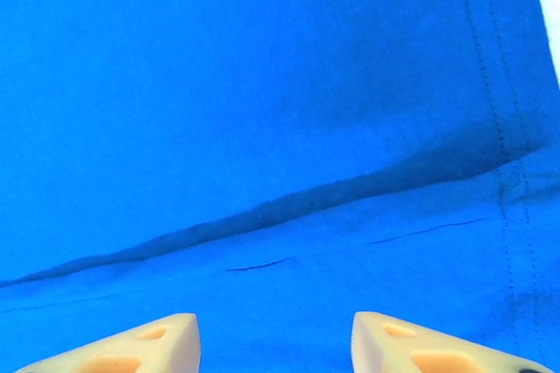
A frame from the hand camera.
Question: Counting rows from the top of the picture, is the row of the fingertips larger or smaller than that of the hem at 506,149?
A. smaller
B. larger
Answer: B

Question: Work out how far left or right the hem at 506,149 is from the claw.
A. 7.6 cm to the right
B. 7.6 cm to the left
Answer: A

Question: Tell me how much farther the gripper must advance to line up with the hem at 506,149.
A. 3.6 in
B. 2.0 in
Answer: B

